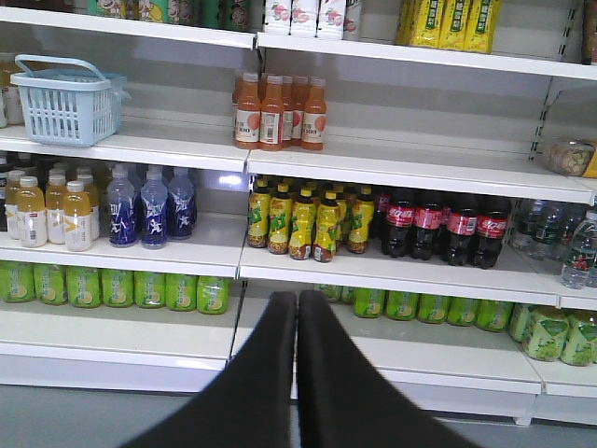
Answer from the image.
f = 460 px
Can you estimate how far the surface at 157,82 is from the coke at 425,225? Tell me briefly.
Estimated: 93 cm.
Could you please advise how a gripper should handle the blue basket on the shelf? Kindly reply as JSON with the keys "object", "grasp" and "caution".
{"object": "blue basket", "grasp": "Hold it gently by the rim or handle and lift it straight up.", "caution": "Avoid squeezing the sides hard, and keep it level in case there is something inside."}
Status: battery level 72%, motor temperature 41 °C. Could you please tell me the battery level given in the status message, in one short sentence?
The battery level is 72%.
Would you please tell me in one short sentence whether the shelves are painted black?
No, the shelves are white.
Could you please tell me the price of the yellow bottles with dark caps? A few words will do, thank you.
Sorry, the photo can't show that.
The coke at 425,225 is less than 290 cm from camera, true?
yes
